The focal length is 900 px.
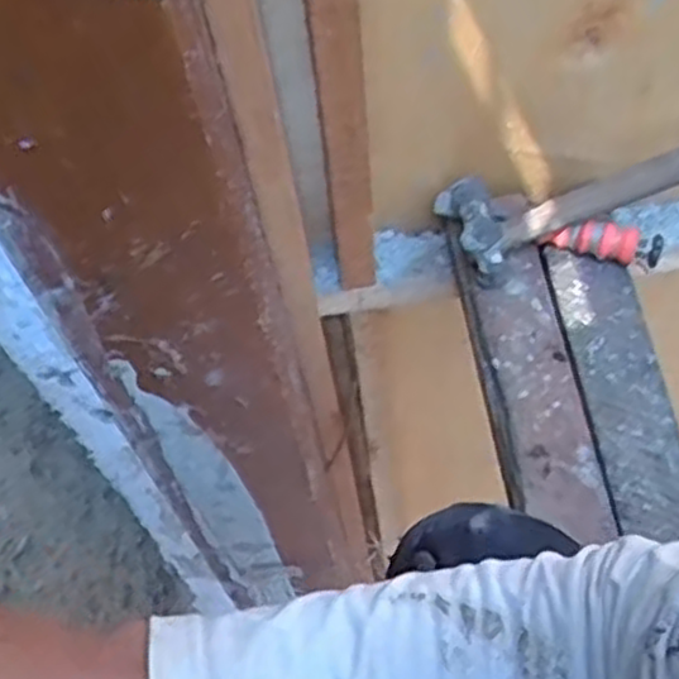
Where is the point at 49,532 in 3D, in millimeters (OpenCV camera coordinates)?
(-232, 156, 741)

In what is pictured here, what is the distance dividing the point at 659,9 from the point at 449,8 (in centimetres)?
16.5

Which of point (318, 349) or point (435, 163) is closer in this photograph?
point (435, 163)

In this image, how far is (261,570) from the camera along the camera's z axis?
3.742 ft

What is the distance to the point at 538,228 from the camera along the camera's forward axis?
78.0 cm

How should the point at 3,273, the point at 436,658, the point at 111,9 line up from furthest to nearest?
the point at 3,273, the point at 111,9, the point at 436,658

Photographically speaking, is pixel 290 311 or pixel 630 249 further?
pixel 290 311

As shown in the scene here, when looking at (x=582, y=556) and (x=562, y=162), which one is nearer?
(x=582, y=556)

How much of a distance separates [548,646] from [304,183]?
1.727ft

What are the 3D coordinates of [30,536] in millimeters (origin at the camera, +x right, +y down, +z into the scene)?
(-236, 152, 708)

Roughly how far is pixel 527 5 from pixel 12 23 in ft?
1.260

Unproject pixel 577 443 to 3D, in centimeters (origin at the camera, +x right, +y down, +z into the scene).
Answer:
(19.3, 8.4, 71.6)

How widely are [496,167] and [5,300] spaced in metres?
0.430

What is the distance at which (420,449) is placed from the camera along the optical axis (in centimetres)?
132.6

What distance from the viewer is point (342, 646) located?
0.383 metres

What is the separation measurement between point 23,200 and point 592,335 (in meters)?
0.458

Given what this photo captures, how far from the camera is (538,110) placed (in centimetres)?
78.6

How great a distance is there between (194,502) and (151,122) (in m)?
0.513

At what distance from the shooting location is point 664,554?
0.381 m

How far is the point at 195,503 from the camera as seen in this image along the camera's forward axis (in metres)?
0.953

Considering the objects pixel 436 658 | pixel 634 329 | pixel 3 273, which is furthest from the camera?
pixel 634 329

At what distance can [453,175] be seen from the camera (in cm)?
83.0

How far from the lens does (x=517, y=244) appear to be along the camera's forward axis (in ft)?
2.613
